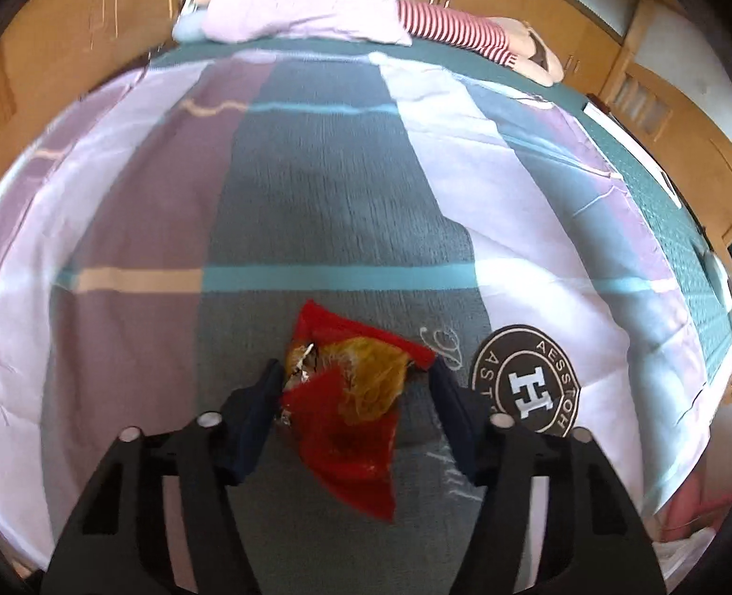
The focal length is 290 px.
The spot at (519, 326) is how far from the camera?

About 15.4cm.

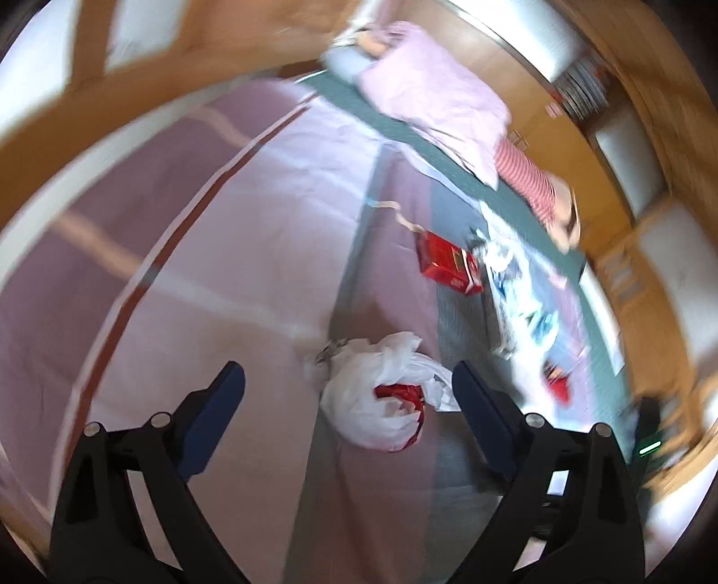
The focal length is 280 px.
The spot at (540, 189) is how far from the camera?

About 84.0cm.

